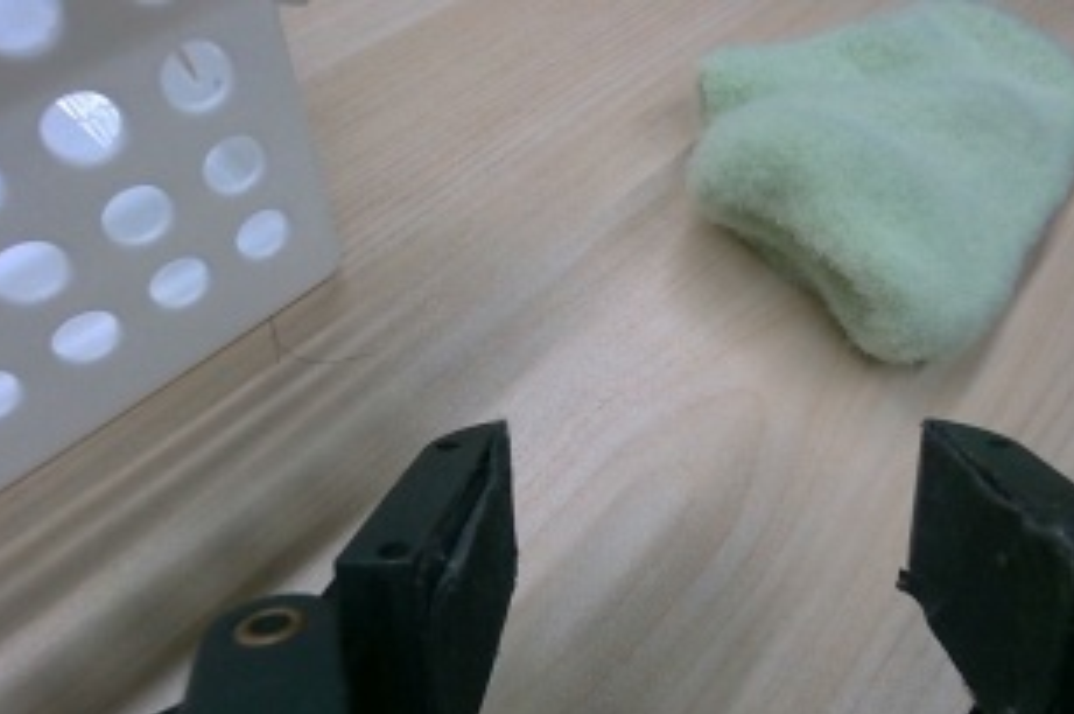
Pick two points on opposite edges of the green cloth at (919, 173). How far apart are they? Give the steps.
Actual size ≈ 8.3 cm
Opposite edges: (707, 56), (1038, 239)
Size in the image = √((1038 − 707)² + (239 − 56)²) = 378 px
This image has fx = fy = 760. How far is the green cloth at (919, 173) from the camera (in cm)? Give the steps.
Depth = focal length × actual size / size in the image = 760 × 8.3 / 378 = 16.7 cm
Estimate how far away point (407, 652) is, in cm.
6.5
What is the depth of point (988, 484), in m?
0.081
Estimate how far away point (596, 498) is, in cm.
13.3
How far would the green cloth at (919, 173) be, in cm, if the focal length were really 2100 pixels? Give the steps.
Depth = focal length × actual size / size in the image = 2100 × 8.3 / 378 = 46.1 cm
